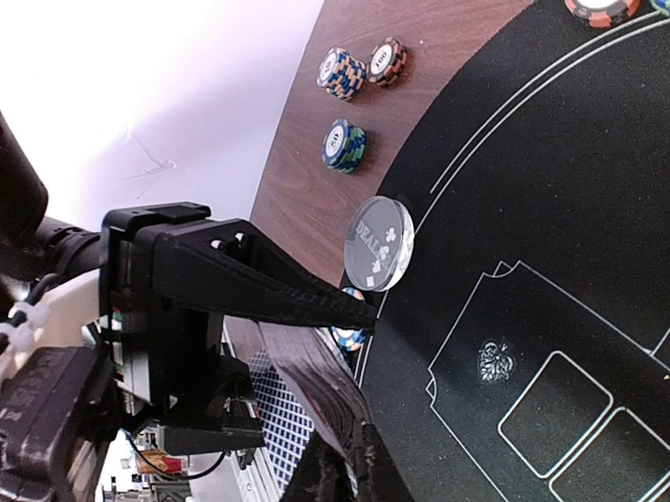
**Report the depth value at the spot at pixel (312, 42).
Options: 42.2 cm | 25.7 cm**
42.2 cm

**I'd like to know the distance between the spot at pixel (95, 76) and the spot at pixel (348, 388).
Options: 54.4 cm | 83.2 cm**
54.4 cm

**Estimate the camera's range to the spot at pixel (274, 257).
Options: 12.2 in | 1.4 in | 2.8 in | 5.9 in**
5.9 in

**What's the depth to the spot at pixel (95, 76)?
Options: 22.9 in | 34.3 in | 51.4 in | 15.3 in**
15.3 in

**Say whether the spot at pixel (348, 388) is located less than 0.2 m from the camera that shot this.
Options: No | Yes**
Yes

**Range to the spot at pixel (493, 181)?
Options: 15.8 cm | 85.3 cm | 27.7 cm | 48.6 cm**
15.8 cm

